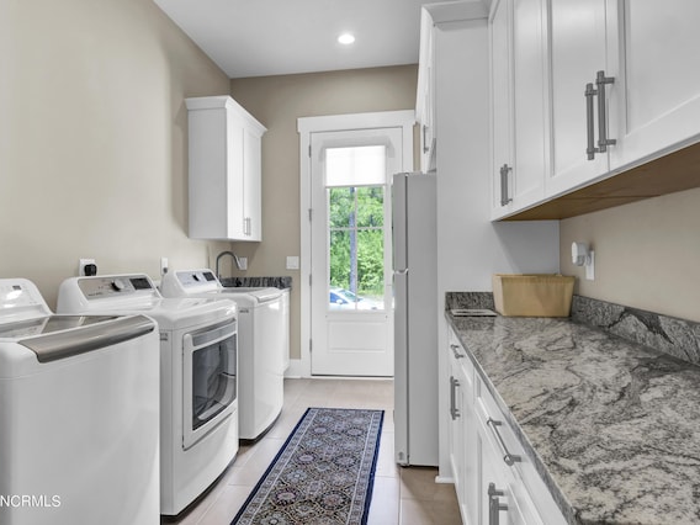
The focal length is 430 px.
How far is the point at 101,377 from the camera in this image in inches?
52.4

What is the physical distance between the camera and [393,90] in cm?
395

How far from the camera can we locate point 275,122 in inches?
162

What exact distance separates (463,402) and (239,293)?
166 centimetres

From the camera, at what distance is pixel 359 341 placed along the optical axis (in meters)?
4.03

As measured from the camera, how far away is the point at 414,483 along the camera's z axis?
2.15 m

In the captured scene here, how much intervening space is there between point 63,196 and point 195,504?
159 centimetres

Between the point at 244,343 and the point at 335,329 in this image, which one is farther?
the point at 335,329

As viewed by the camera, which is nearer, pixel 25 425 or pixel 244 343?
pixel 25 425

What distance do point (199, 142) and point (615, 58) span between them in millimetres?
2990

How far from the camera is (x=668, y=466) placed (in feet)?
1.84

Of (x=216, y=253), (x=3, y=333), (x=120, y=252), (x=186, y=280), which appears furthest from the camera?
(x=216, y=253)

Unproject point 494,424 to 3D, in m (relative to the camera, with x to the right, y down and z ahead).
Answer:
(0.33, 0.37, 0.99)

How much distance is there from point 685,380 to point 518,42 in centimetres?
124

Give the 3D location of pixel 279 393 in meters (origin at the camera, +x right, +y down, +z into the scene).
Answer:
(-0.50, 0.92, 3.02)

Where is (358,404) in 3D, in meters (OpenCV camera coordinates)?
(0.06, 1.09, 3.31)

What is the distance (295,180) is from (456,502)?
3.00m

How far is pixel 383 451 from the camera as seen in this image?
8.20ft

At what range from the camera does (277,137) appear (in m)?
4.11

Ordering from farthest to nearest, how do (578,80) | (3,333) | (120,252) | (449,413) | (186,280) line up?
(186,280), (120,252), (449,413), (3,333), (578,80)

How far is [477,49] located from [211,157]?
6.77 feet

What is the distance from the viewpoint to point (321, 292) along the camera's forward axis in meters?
4.06
